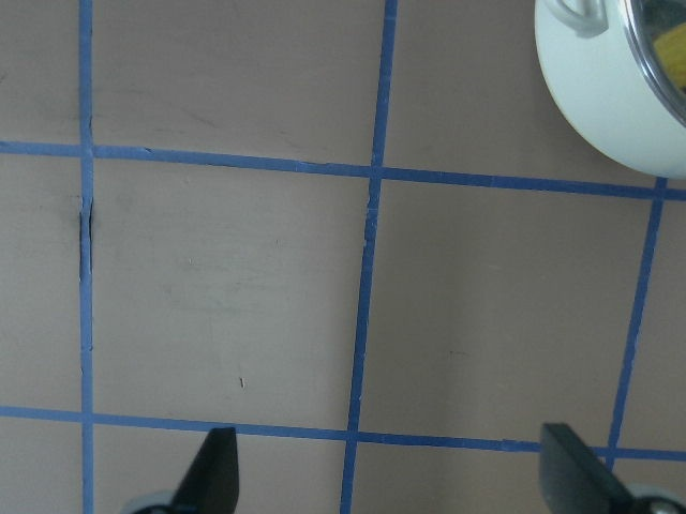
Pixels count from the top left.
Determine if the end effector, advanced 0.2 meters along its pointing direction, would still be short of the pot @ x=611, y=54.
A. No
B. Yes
A
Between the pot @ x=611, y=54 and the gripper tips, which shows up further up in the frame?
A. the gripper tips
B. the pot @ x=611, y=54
B
